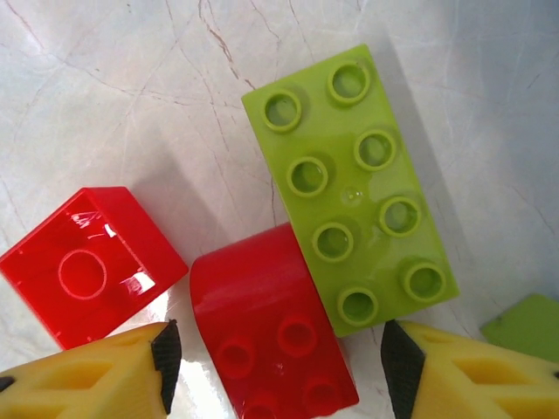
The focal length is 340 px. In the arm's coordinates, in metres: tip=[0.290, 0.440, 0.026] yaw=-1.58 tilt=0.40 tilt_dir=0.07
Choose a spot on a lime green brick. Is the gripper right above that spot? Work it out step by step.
Lime green brick: at (323, 121)
Spot straight below the gripper: (280, 340)
Gap right in the picture ~ 0.010 m
Gap up in the picture ~ 0.056 m
Picture right, in the arm's axes = (cos(yaw), sin(yaw)) = (cos(-1.58), sin(-1.58)) = (-0.009, -1.000)
Picture up, in the arm's axes = (-sin(yaw), cos(yaw)) = (1.000, -0.009)
Move = gap right * picture right + gap up * picture up = 0.010 * (-0.009, -1.000) + 0.056 * (1.000, -0.009) = (0.056, -0.011) m
Goal = tip + move = (0.290, 0.440) + (0.056, -0.011) = (0.346, 0.429) m
Length of the move = sqrt(0.056**2 + (-0.011)**2) = 0.057 m
Lined up (within 0.02 m)? 0.057 >= 0.02, so no
